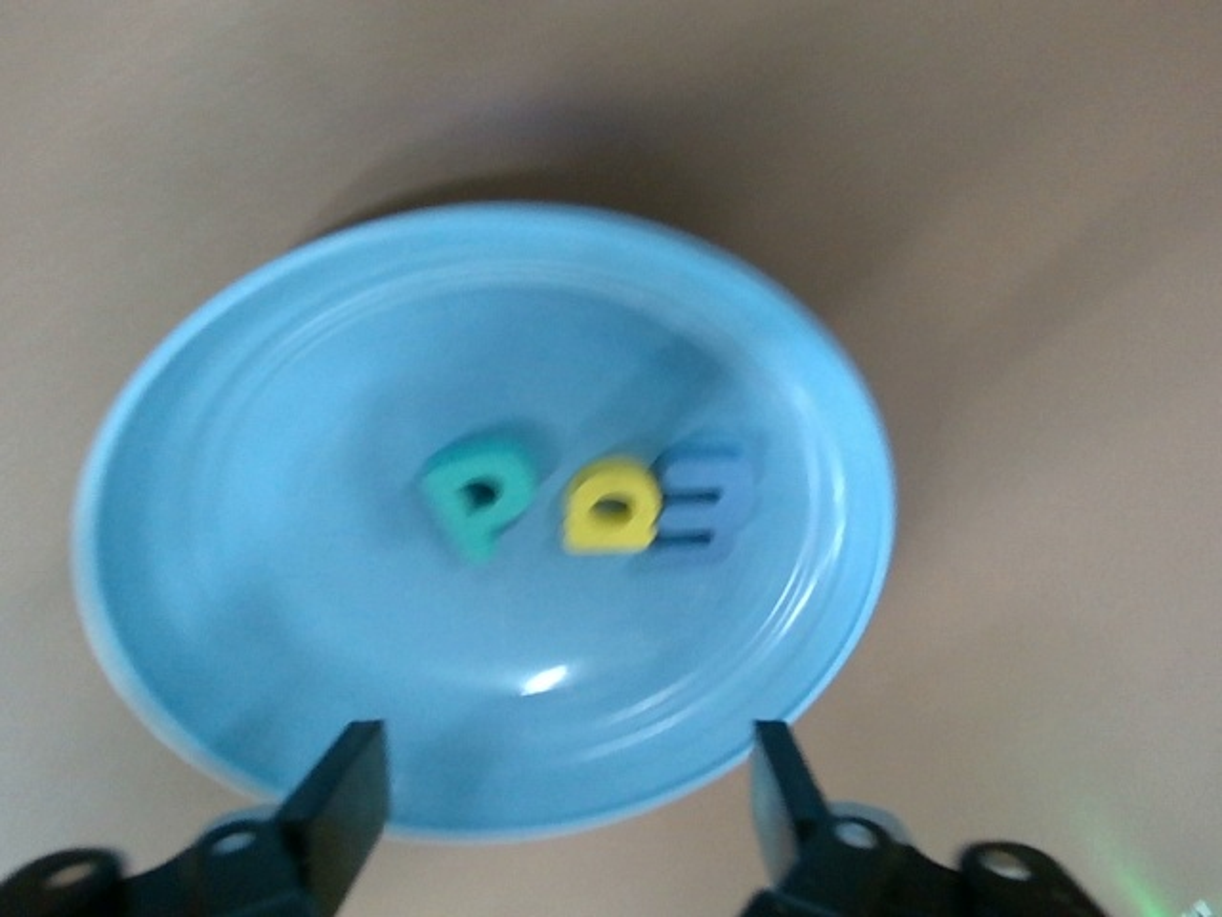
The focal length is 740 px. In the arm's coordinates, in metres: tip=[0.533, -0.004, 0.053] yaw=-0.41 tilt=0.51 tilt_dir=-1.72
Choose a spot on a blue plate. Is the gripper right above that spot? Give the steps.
Blue plate: at (277, 593)
Spot straight below the gripper: (551, 580)
Offset right in the picture ≈ -0.073 m
Offset up in the picture ≈ 0.007 m
Picture right, in the arm's axes = (cos(yaw), sin(yaw)) = (cos(-0.41), sin(-0.41)) = (0.917, -0.399)
Picture up, in the arm's axes = (-sin(yaw), cos(yaw)) = (0.399, 0.917)
Move = offset right · picture right + offset up · picture up = -0.073 · (0.917, -0.399) + 0.007 · (0.399, 0.917) = (-0.064, 0.036) m
Goal = tip + move = (0.533, -0.004) + (-0.064, 0.036) = (0.469, 0.032) m
Distance to move = √((-0.064)² + 0.036²) = 0.073 m
Lined up (within 0.02 m)? 0.073 ≥ 0.02, so no
